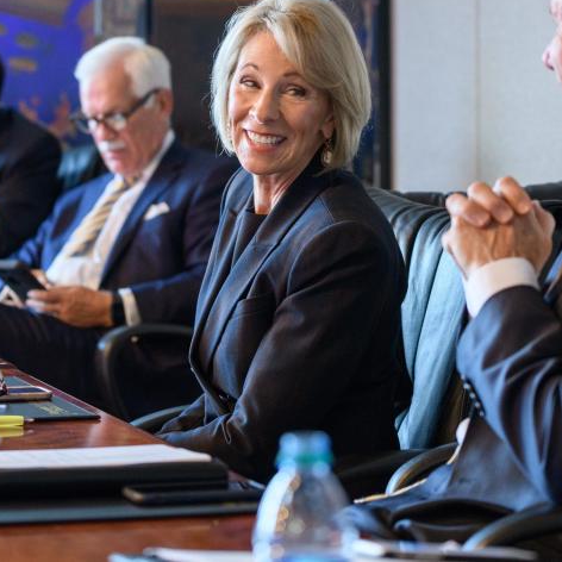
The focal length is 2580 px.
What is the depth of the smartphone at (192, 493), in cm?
280.9
